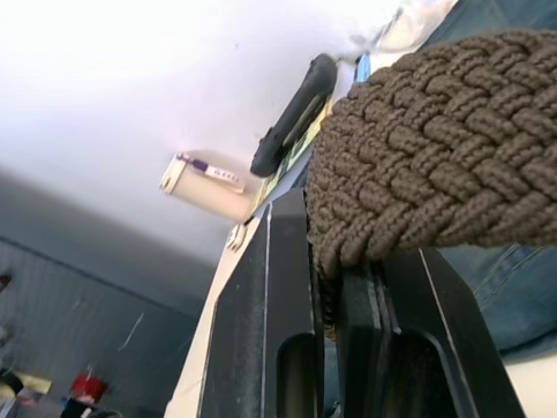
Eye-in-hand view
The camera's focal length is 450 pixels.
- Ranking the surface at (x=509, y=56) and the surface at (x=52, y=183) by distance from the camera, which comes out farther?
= surface at (x=52, y=183)
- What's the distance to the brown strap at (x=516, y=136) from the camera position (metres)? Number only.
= 0.059
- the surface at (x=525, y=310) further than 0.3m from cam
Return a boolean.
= False
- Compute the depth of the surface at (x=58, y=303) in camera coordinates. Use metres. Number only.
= 1.069
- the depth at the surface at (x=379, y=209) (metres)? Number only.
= 0.063
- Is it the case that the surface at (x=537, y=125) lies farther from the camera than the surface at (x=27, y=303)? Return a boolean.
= False
